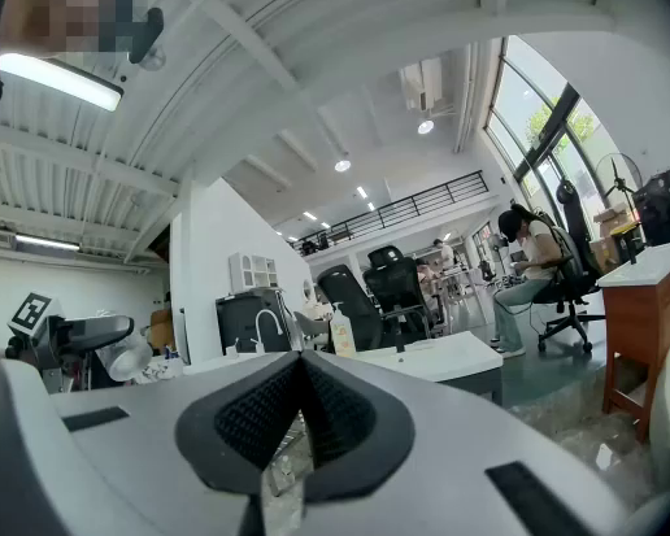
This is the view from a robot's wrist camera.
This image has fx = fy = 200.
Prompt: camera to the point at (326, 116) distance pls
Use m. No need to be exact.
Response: 4.81

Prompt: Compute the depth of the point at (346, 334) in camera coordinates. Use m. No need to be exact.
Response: 0.98

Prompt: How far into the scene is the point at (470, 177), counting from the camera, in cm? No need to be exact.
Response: 547

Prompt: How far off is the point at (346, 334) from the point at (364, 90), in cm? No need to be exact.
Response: 593

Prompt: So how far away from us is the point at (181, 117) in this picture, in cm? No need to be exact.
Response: 113

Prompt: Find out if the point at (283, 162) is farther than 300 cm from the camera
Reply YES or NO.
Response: YES

